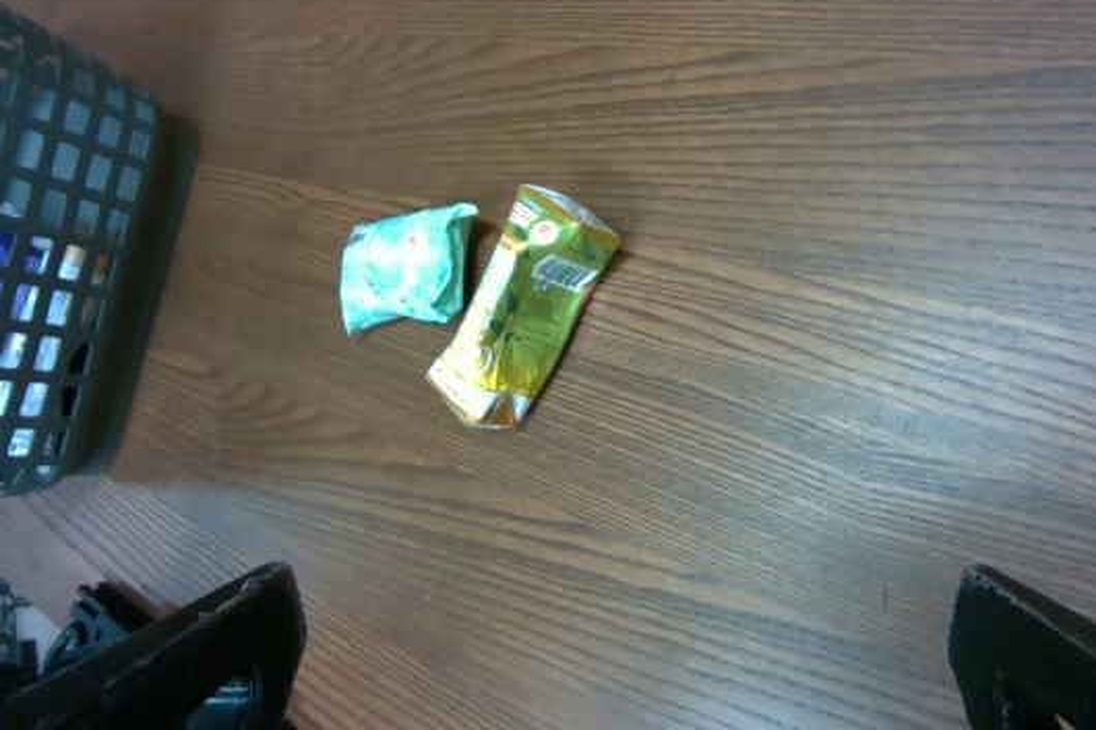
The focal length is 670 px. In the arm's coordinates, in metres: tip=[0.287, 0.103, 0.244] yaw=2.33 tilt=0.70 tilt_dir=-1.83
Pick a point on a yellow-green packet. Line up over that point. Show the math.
Yellow-green packet: at (489, 375)
Spot straight below the gripper: (837, 500)
Offset right in the image ≈ -0.174 m
Offset up in the image ≈ 0.063 m
Image right, in the arm's axes = (cos(yaw), sin(yaw)) = (cos(2.33), sin(2.33)) = (-0.688, 0.725)
Image up, in the arm's axes = (-sin(yaw), cos(yaw)) = (-0.725, -0.688)
Move = offset right · image right + offset up · image up = -0.174 · (-0.688, 0.725) + 0.063 · (-0.725, -0.688) = (0.074, -0.169) m
Goal = tip + move = (0.287, 0.103) + (0.074, -0.169) = (0.361, -0.066) m
Distance to move = √(0.074² + (-0.169)²) = 0.184 m
Lined up before moving (within 0.02 m)? 0.184 ≥ 0.02, so no
